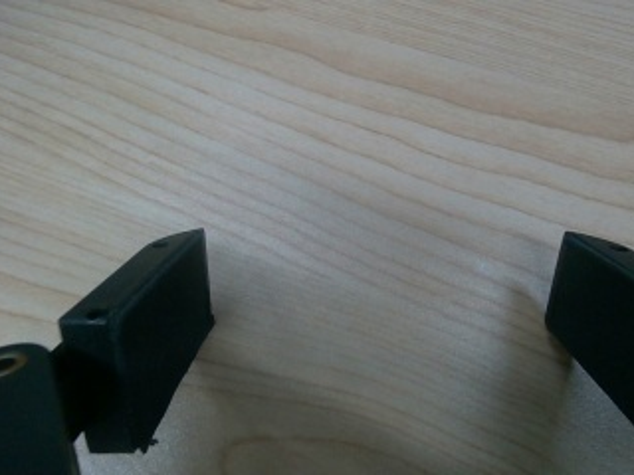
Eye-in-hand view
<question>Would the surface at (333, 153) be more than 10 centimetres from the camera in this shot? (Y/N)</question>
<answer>Y</answer>
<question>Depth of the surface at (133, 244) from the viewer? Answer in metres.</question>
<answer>around 0.114 metres</answer>
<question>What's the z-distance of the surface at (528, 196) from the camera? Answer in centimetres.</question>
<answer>around 11.5 centimetres</answer>
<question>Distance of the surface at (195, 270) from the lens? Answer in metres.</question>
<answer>around 0.084 metres</answer>
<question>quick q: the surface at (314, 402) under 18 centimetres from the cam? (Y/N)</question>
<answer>Y</answer>
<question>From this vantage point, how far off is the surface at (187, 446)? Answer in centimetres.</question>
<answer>around 9.3 centimetres</answer>
